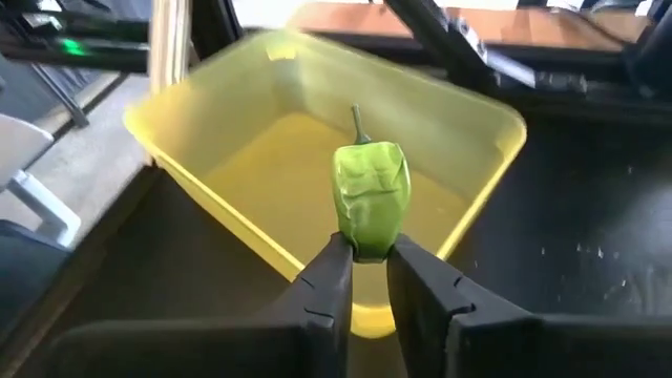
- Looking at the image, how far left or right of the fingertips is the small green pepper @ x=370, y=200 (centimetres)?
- 0.4 cm left.
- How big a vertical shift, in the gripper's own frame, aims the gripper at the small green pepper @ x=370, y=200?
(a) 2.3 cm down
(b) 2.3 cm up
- (b) 2.3 cm up
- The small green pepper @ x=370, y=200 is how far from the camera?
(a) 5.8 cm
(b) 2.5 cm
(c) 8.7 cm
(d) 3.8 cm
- (c) 8.7 cm
